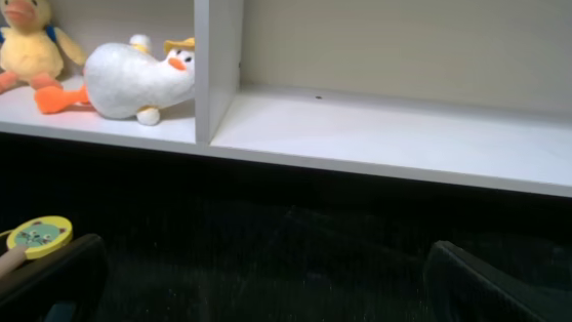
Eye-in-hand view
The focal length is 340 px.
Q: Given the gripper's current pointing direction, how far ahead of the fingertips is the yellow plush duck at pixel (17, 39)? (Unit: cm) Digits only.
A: 31.1
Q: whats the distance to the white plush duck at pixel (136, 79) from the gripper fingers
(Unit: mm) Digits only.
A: 263
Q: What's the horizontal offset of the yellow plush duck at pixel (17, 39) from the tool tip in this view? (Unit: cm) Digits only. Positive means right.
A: -29.0
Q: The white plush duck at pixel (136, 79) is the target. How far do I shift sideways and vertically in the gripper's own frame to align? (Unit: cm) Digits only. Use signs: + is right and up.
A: (-12.7, -2.5)
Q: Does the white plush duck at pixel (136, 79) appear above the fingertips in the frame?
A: yes
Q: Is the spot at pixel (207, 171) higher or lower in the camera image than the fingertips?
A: higher
